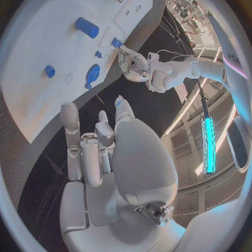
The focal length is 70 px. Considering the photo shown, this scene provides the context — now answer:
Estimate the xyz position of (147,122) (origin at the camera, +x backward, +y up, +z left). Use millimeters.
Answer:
(-1114, 44, -334)

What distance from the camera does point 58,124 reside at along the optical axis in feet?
0.68

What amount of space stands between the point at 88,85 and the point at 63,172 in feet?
2.28

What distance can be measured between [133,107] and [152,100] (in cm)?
29.5

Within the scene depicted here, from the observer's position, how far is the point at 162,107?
1.05m

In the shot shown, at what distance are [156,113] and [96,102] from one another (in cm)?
87.7

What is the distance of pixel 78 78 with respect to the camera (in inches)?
6.67

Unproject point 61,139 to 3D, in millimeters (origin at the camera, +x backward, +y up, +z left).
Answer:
(-548, -108, 633)

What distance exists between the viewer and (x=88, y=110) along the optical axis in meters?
0.79

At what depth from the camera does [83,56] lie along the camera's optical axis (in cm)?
12.8

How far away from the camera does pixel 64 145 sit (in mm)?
558

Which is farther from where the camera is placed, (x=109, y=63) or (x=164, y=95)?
(x=164, y=95)

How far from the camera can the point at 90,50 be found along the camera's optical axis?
13.5cm

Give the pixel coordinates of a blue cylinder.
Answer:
(86, 27)

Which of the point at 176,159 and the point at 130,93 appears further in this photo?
the point at 176,159

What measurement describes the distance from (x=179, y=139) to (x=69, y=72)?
3.52 metres

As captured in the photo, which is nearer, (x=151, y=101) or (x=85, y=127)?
(x=85, y=127)

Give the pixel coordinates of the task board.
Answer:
(40, 68)

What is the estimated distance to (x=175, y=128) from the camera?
2.90m
